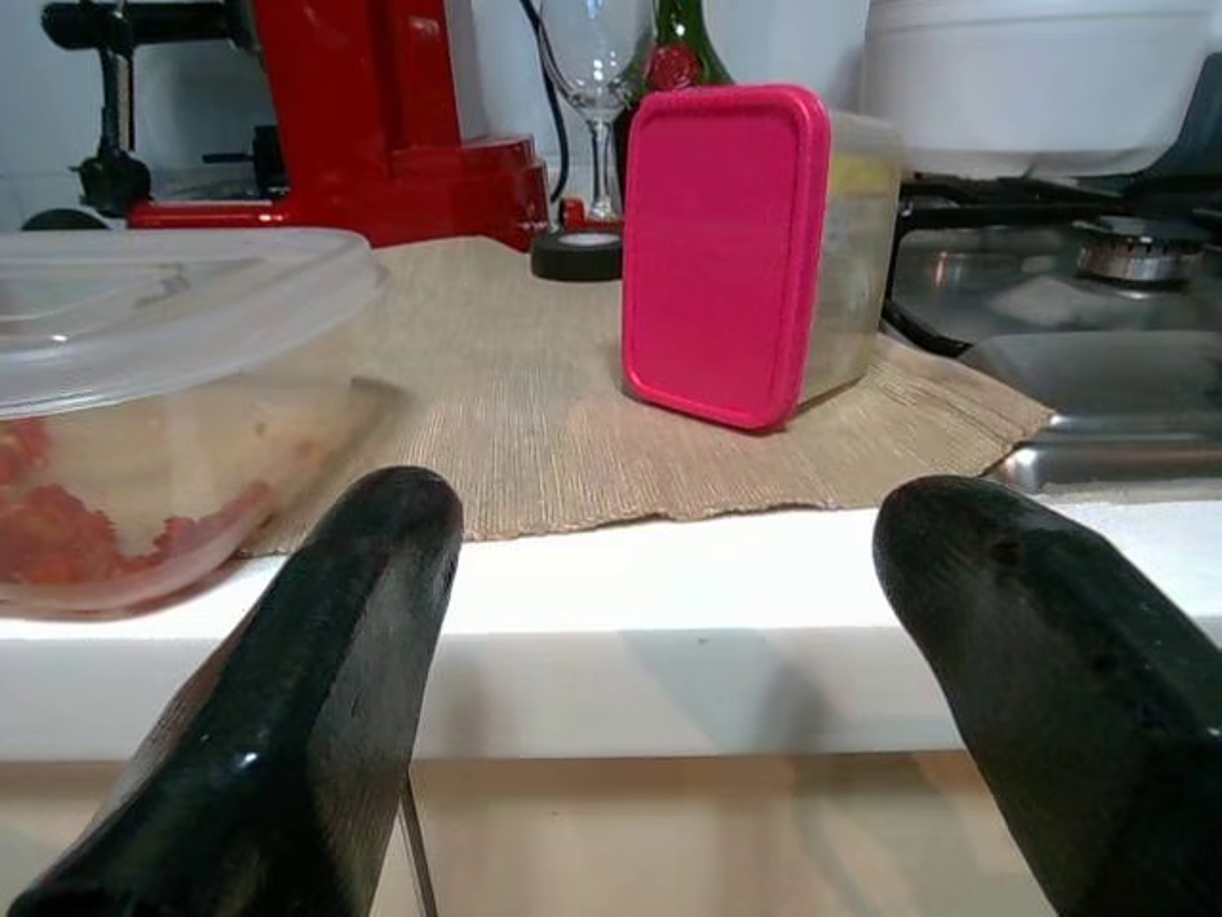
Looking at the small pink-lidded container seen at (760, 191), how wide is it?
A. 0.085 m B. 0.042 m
A
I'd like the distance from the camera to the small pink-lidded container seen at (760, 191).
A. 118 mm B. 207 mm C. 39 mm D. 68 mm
B
